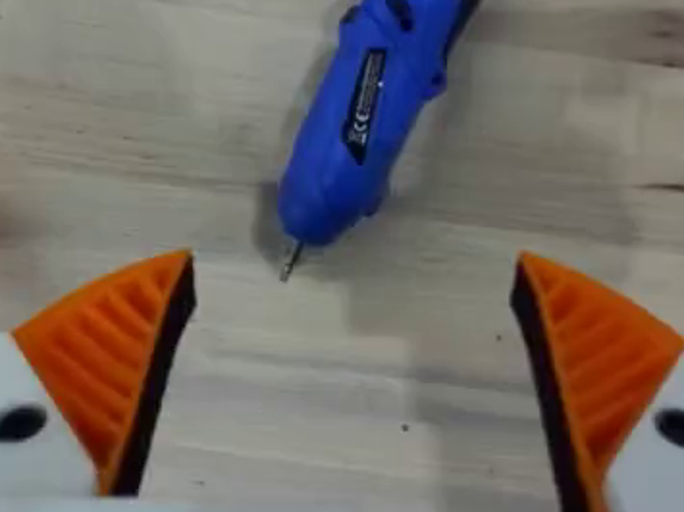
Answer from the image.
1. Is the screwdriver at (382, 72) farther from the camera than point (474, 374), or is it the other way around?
point (474, 374)
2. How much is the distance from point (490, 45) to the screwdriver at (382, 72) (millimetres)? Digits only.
70
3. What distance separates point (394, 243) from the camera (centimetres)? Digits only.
36.8
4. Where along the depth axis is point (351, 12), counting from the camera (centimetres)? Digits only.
31.6
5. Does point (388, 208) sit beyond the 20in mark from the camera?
no
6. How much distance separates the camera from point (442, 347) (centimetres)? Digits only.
37.9
